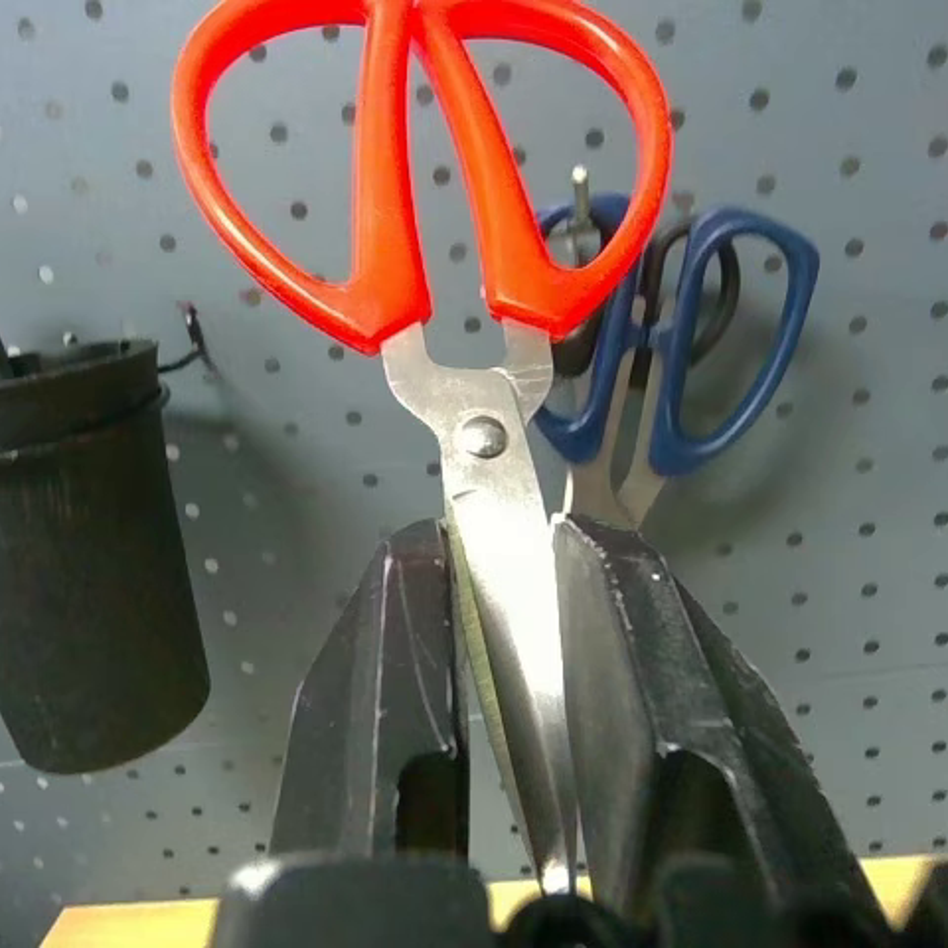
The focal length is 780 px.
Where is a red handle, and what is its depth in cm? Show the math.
Pixel: (362, 311)
Endpoints: (186, 176), (666, 176)
Size in the image = 666 - 186 = 480 px
Real size: about 7.7 cm
Depth = focal length * real size / size in the image = 780 * 7.7 / 480 = 12.5 cm
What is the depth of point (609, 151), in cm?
23.7
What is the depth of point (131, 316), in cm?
28.1
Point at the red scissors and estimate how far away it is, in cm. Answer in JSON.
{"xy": [474, 409], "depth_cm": 11.0}
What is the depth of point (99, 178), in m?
0.26
